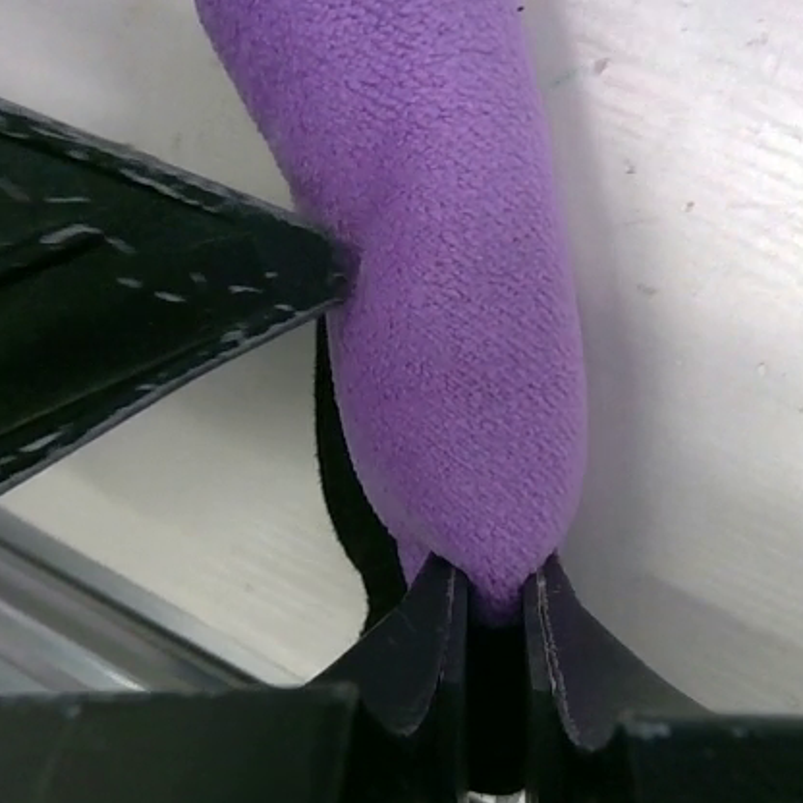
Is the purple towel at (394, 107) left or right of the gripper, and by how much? 1.6 centimeters left
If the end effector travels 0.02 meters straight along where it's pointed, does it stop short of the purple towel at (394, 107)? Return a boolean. True
